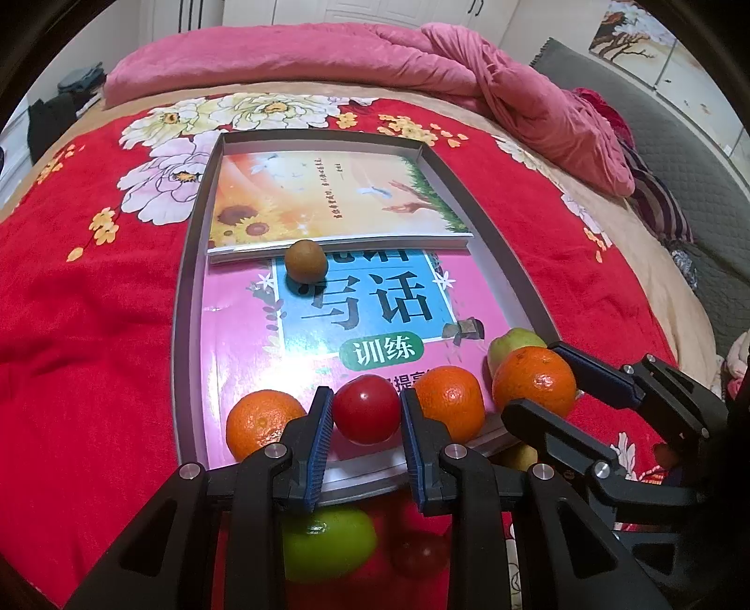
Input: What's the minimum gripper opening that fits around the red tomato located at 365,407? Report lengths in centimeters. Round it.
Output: 3 cm
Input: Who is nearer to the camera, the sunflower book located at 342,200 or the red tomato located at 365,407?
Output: the red tomato
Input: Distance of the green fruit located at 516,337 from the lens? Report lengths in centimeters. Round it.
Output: 15 cm
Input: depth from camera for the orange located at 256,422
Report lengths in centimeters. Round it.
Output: 10 cm
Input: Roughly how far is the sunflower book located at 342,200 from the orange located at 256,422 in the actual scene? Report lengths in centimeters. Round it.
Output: 18 cm
